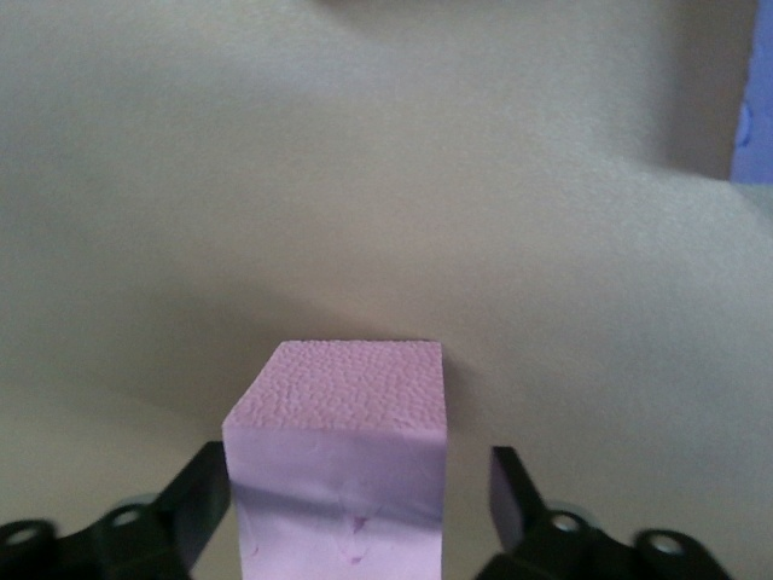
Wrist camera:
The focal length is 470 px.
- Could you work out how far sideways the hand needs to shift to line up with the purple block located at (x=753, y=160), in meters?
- About 0.120 m right, I think.
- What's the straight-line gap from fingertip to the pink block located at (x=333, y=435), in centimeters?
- It's 5.5 cm.
